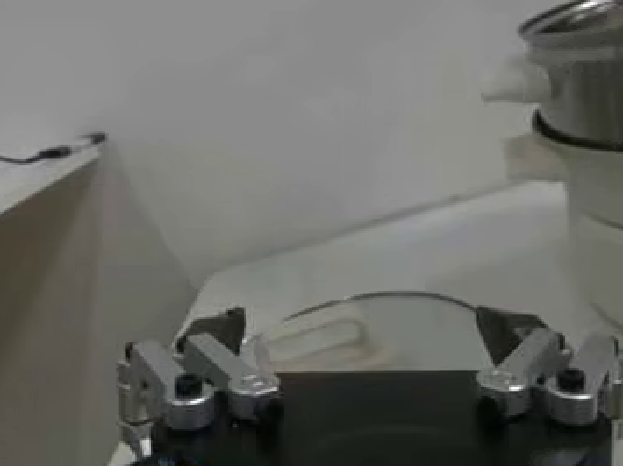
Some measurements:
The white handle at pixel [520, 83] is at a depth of 38.6 centimeters.
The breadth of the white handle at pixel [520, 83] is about 4.3 centimeters.
